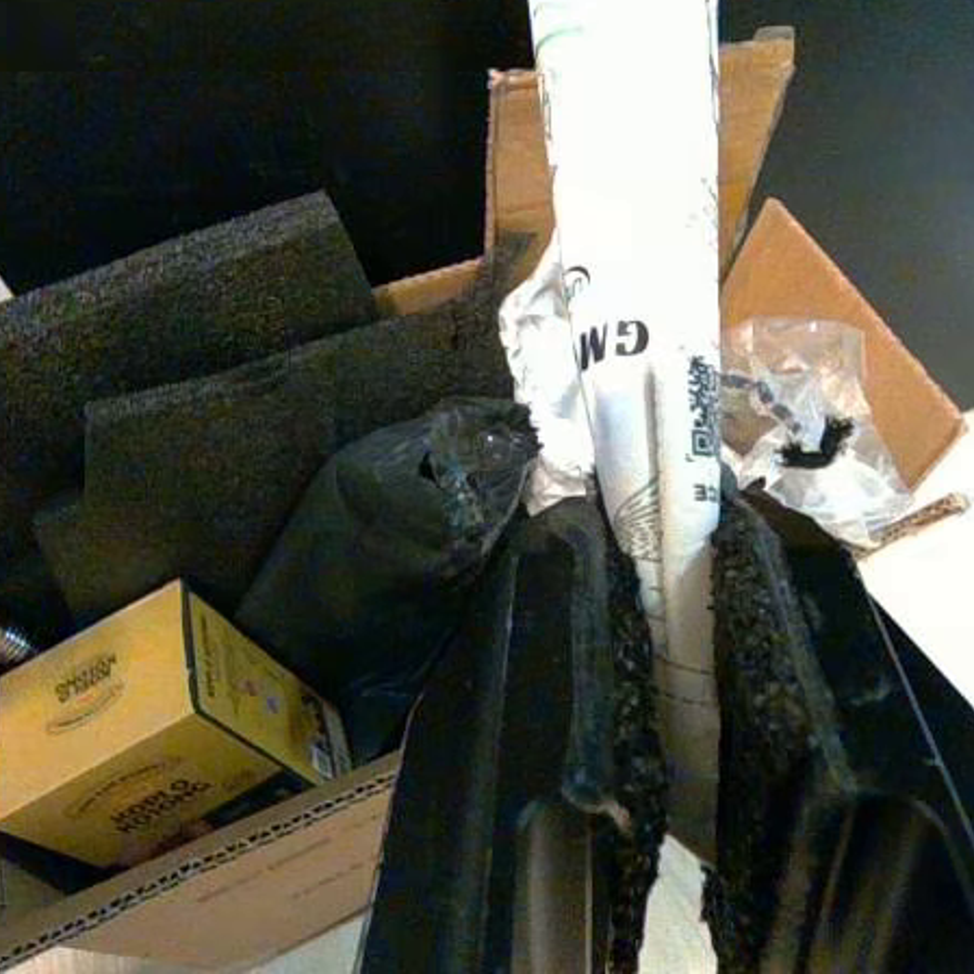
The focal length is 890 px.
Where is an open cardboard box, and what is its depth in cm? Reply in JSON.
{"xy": [821, 302], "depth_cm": 45.2}
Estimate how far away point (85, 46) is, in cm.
32.5
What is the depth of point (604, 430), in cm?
8.6
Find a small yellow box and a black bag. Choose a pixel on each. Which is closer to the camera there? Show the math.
Small yellow box: pixel (148, 716), depth ≈ 36.6 cm
Black bag: pixel (380, 554), depth ≈ 41.6 cm
Comparison: 36.6 < 41.6
Closer to the camera: small yellow box
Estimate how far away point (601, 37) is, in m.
0.087
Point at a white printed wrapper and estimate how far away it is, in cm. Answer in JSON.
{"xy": [625, 302], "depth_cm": 8.6}
